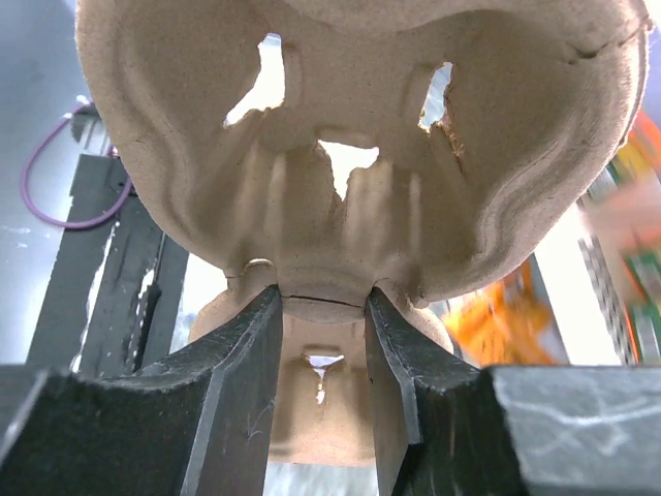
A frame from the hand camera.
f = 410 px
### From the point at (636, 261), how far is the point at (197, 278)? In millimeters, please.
578 mm

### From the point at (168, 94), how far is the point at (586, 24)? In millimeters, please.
82 mm

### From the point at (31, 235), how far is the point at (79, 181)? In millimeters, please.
91 mm

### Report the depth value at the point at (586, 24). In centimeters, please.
7.0 cm

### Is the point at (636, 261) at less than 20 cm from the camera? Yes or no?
No

